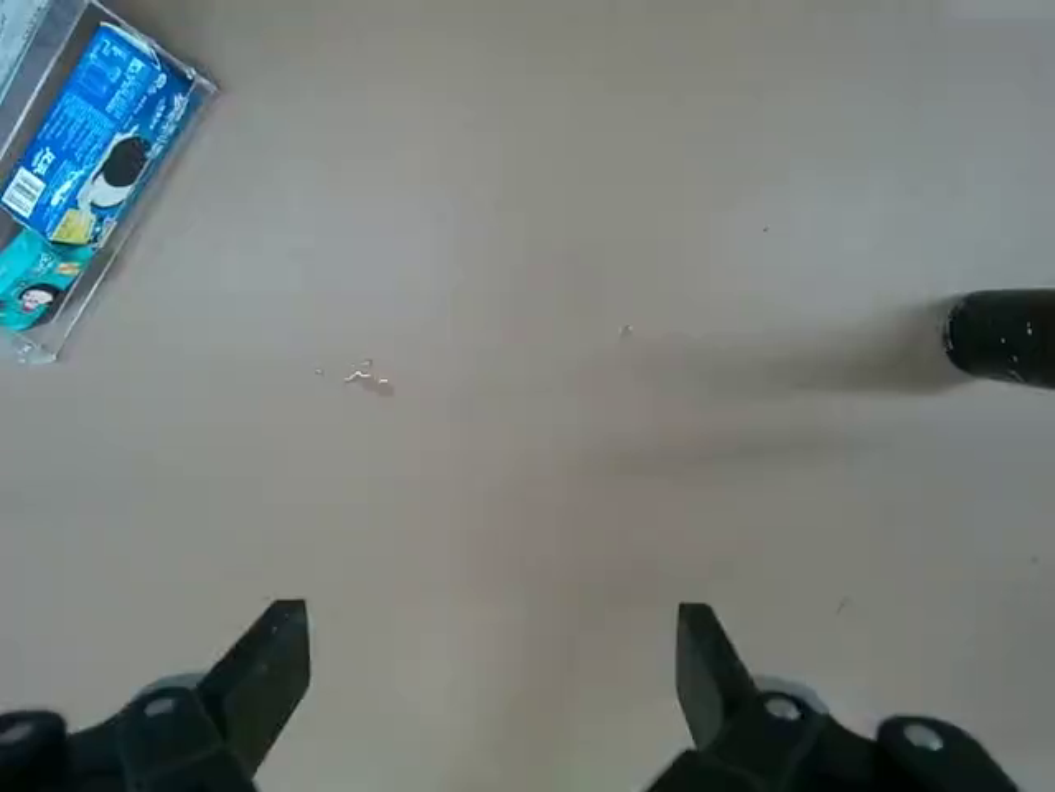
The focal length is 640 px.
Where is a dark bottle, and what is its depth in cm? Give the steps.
Position in the image: (998, 330)
Edges: (999, 291), (999, 378)
Apparent size = 378 − 291 = 87 px
Physical size ≈ 8.1 cm
Distance from the camera = focal length × physical size ÷ apparent size = 640 × 8.1 ÷ 87 = 59.6 cm
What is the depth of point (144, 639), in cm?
66.9
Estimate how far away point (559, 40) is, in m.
0.583
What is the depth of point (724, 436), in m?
0.641
